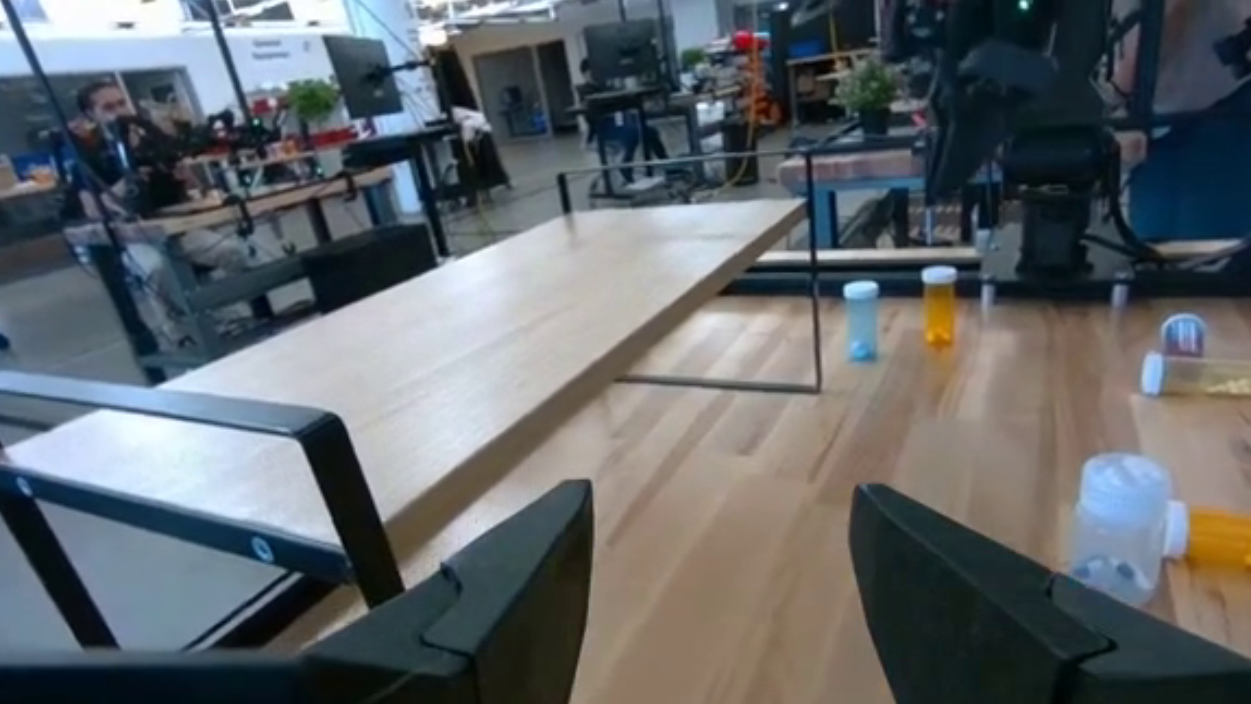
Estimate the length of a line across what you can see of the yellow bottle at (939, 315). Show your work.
Actual size ~ 6.5 cm
Edge pixels: (939, 266), (939, 345)
Apparent size = 345 - 266 = 79 px
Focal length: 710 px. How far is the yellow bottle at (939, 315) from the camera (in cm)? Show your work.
Distance = focal length * actual size / apparent size = 710 * 6.5 / 79 = 58.4 cm
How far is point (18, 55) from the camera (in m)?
3.491
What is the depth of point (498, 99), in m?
4.373
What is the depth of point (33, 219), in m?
3.778
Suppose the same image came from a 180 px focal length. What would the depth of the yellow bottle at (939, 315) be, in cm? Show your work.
Distance = focal length * actual size / apparent size = 180 * 6.5 / 79 = 14.8 cm
